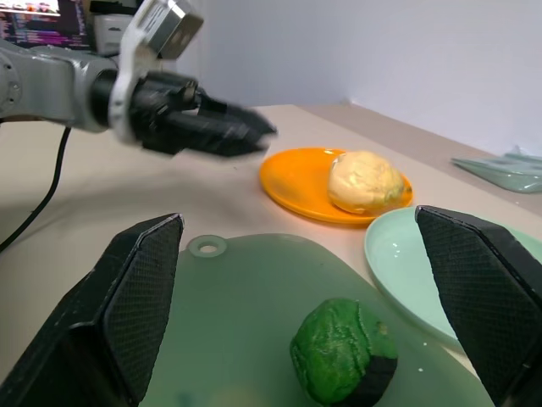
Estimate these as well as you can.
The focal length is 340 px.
Measured from the camera, the green ball at pixel (344, 359) is 170 millimeters away.
Along the camera's viewing axis, the surface at (487, 331) is 69 millimeters out.
Measured point to point, the surface at (480, 244) and the green ball at pixel (344, 359) are 122 millimeters apart.
